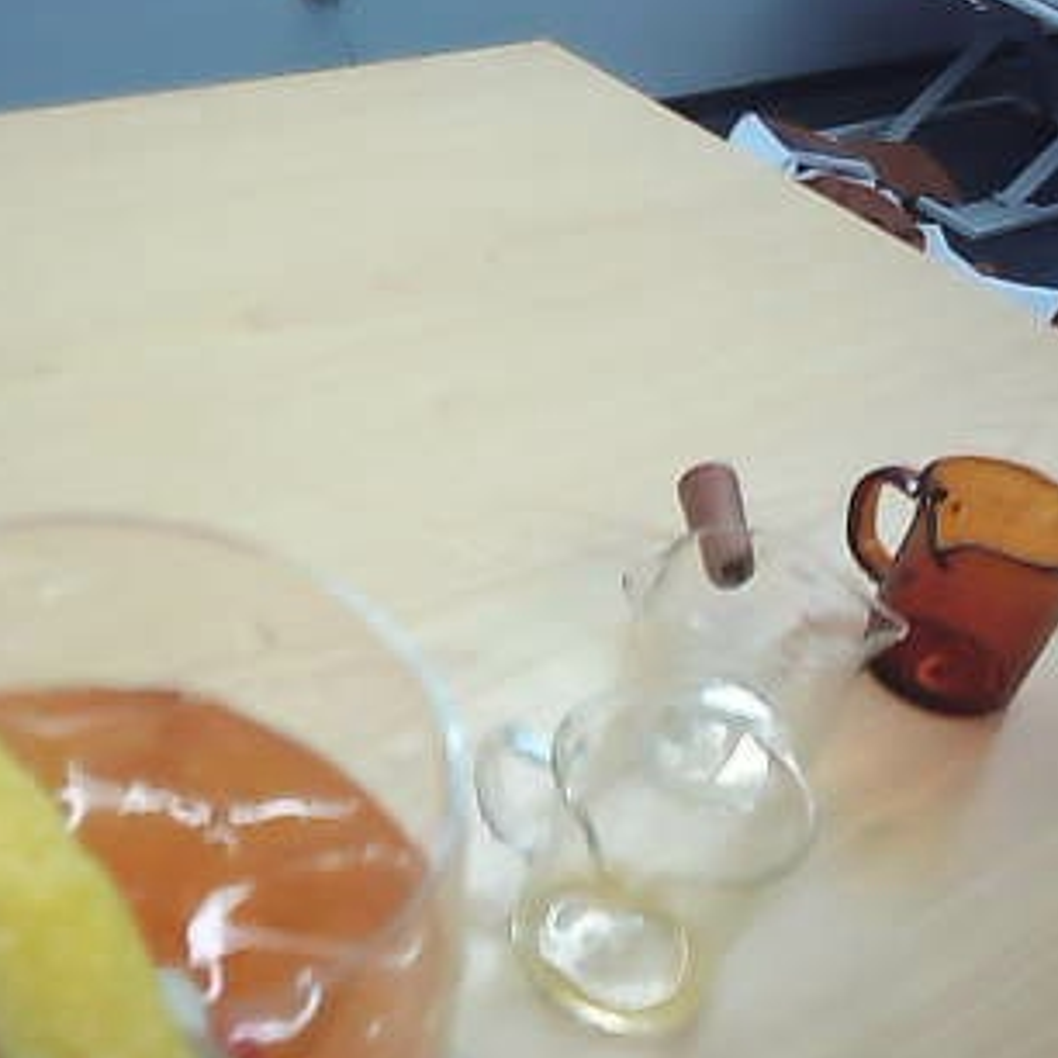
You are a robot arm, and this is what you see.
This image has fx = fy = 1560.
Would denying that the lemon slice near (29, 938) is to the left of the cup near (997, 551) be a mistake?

Yes.

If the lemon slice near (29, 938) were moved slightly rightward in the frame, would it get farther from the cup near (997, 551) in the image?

No.

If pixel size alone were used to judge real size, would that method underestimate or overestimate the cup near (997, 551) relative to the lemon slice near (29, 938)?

Underestimate.

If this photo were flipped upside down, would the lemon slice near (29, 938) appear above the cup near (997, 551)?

Yes.

